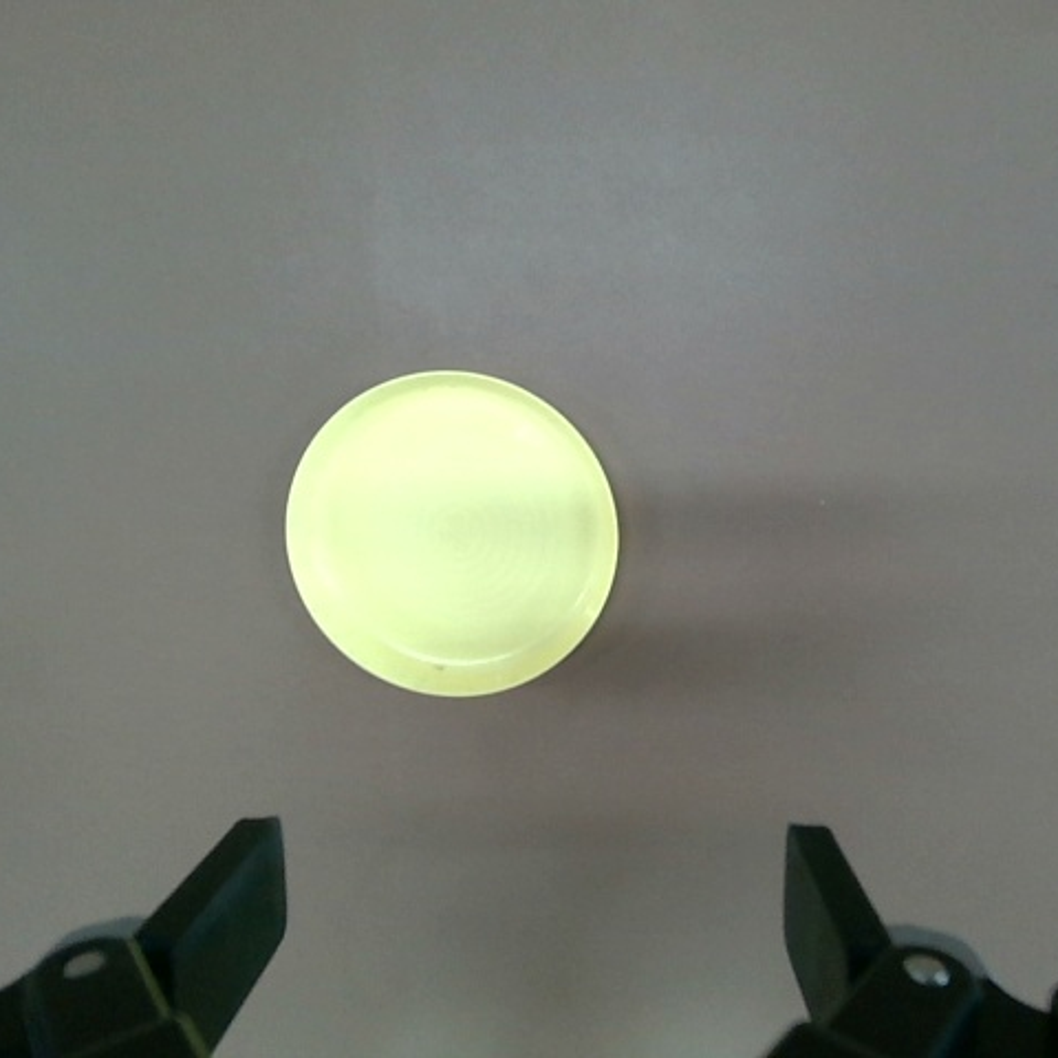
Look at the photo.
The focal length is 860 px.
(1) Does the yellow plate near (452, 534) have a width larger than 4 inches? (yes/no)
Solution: yes
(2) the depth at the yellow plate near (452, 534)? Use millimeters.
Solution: 493
